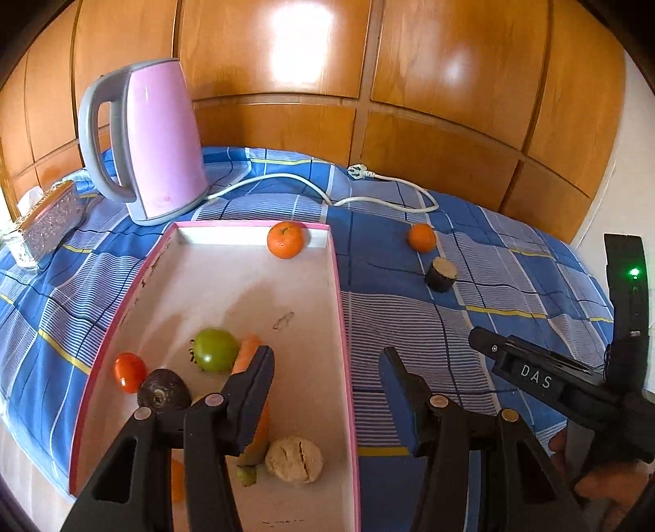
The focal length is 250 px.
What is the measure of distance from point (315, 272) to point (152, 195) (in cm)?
24.8

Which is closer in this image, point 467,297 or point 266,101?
point 467,297

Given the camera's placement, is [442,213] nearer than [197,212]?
No

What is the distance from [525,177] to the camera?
413mm

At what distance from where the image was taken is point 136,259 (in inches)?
9.46

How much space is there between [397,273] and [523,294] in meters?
0.206

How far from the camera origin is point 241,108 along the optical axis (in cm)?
37.3

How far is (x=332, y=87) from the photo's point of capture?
348 mm

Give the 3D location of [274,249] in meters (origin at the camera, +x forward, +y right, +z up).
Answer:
(0.245, -0.050, 0.035)

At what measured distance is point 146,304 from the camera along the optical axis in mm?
192

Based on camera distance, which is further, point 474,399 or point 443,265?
point 443,265

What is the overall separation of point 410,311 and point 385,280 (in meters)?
0.047

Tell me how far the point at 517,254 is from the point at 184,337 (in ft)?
1.652

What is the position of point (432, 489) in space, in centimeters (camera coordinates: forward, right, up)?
(3.9, 2.4, -4.6)

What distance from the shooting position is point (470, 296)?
267 millimetres

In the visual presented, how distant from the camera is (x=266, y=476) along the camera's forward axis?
11.9 centimetres

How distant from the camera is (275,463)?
4.34 inches

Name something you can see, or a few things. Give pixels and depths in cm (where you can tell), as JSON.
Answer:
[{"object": "red tomato", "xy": [130, 371], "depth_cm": 12.9}, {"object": "pink kettle", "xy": [158, 139], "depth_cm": 22.5}, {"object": "pink-rimmed tray", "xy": [339, 329], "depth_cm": 17.9}, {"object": "carrot", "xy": [248, 354]}, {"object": "mandarin", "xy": [285, 240], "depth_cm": 24.1}, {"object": "green tomato", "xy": [216, 349], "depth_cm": 15.2}]
